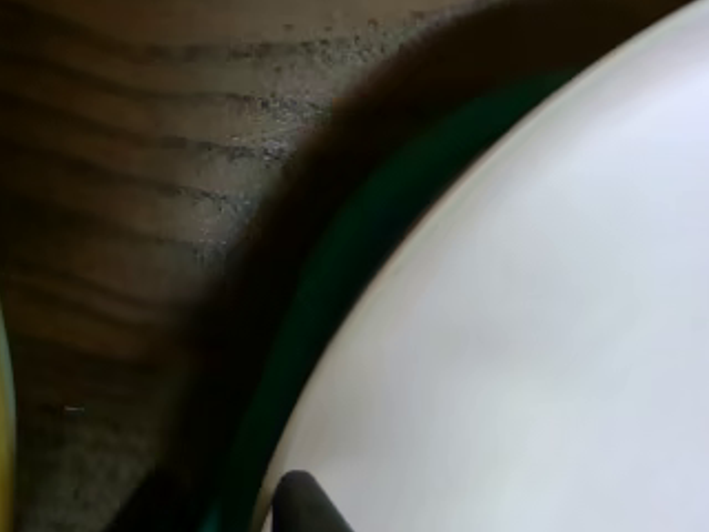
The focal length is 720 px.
distance from camera to the surface at [612, 269]? I need it in m. Return JSON. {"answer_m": 0.123}
In terms of distance from the camera, does the surface at [623, 32] exceed the surface at [295, 451]? Return JSON. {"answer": true}
Work out how far the surface at [5, 258] is from the camera's viewpoint. I need it in m. Return JSON. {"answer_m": 0.104}
